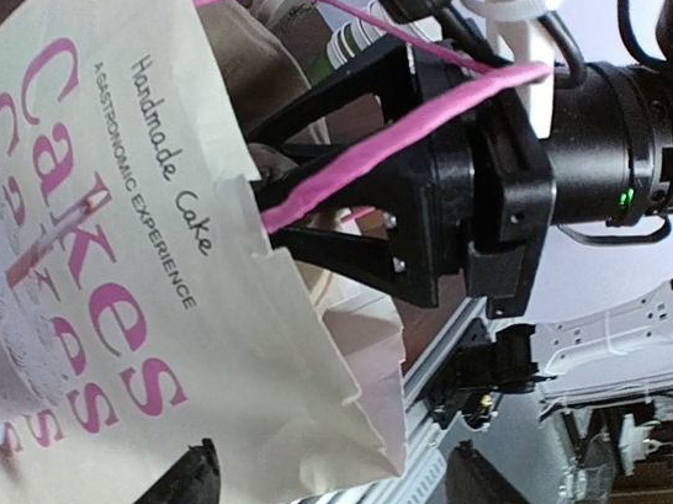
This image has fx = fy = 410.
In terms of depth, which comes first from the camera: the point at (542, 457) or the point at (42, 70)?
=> The point at (42, 70).
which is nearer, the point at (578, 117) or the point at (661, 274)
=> The point at (578, 117).
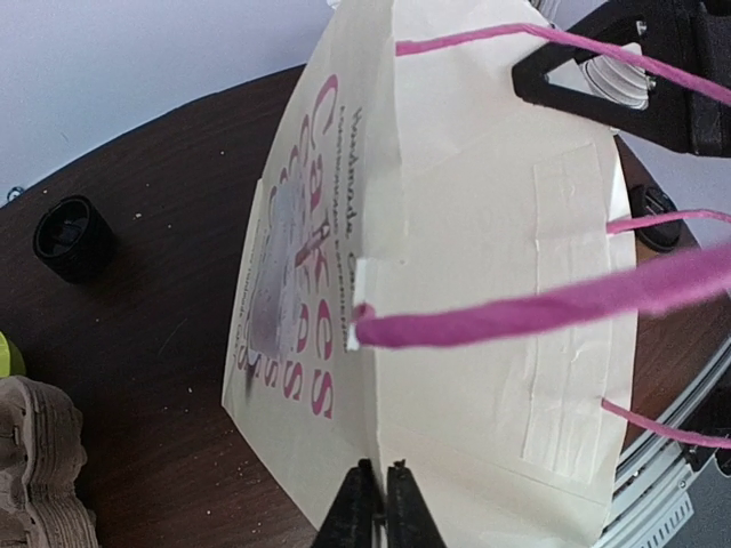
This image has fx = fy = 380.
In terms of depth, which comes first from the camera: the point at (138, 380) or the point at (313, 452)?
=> The point at (313, 452).
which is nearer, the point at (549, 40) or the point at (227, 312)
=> The point at (549, 40).
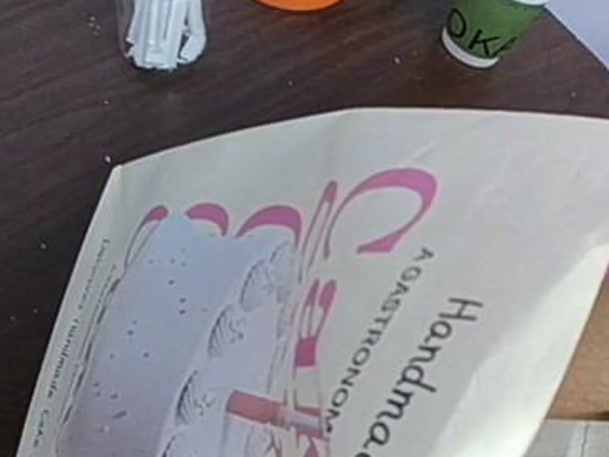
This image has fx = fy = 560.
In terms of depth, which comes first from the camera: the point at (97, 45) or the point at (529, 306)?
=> The point at (529, 306).
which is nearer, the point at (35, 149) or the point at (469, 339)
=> The point at (469, 339).
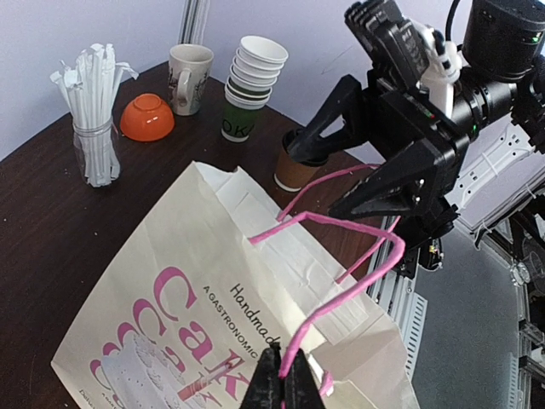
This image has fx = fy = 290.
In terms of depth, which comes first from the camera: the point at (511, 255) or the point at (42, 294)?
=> The point at (42, 294).
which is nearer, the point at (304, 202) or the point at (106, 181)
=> The point at (106, 181).
